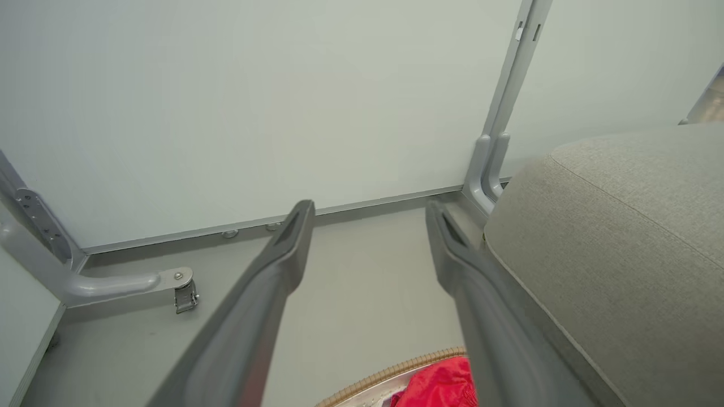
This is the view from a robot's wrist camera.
Work out how far pixel <98, 284> is from the camera's viewpoint. (in cm) Roughly is fine. Tell me briefly. Depth: 47 cm.
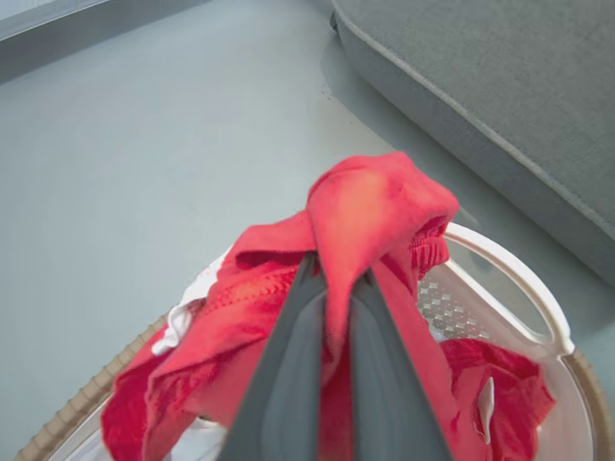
Work out how far pixel <81, 429> is from the camera's viewpoint. (in cm) Roughly is fine. Tell me briefly. Depth: 16 cm.
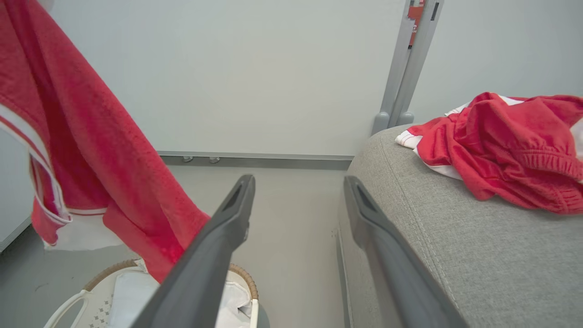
Work out how far pixel <259, 98> is from the camera's viewpoint. (in cm) Roughly is fine. Tell me briefly. Depth: 63 cm.
